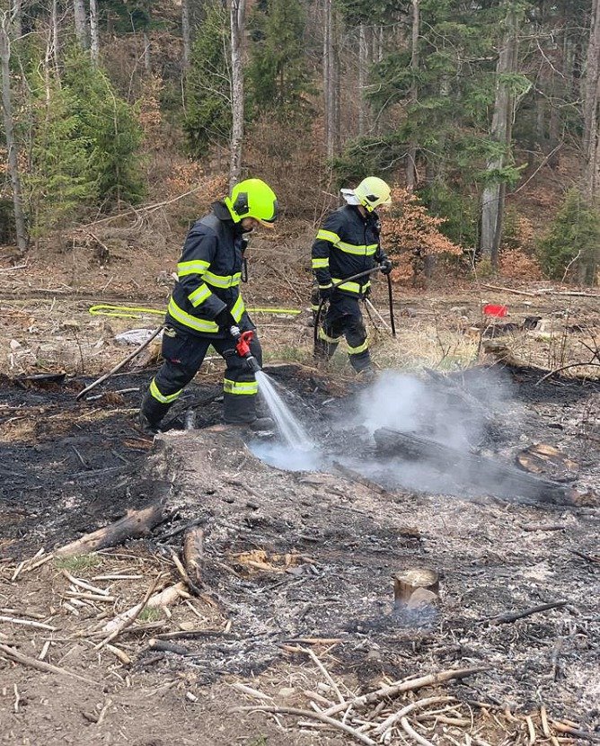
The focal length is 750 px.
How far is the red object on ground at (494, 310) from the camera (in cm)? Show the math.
Edge pixels: (481, 310), (507, 312)
Real span ≈ 34.9 cm
Span in pixels = √((507 − 481)² + (312 − 310)²) = 26 px
Depth = focal length × real span ÷ span in pixels = 750 × 34.9 ÷ 26 = 1006.7 cm
